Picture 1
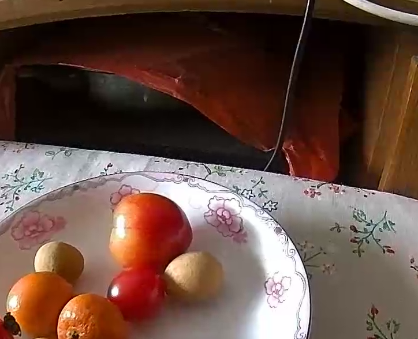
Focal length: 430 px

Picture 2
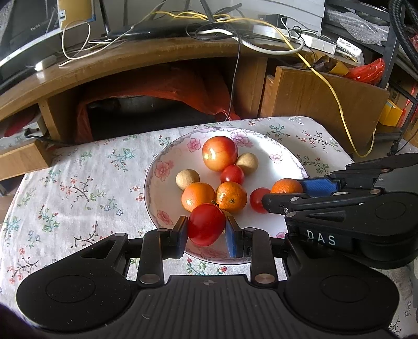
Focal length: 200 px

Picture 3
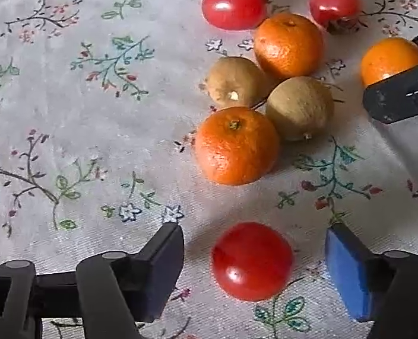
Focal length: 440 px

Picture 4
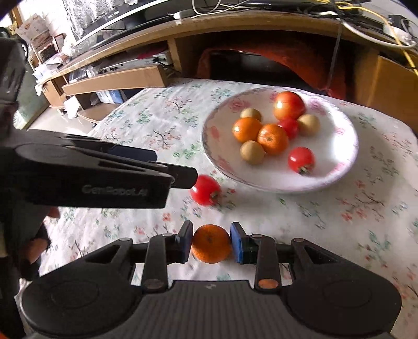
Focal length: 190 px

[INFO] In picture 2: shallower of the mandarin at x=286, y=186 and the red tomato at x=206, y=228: The red tomato.
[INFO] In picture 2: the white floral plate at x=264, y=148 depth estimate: 246 millimeters.
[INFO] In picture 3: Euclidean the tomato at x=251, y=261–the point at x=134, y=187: 67 millimeters.
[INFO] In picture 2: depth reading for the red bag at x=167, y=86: 327 millimeters.
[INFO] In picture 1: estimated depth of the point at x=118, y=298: 186 millimeters.
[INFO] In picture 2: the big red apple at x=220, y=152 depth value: 215 millimeters.
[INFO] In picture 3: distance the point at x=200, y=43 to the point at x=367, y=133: 100 millimeters.
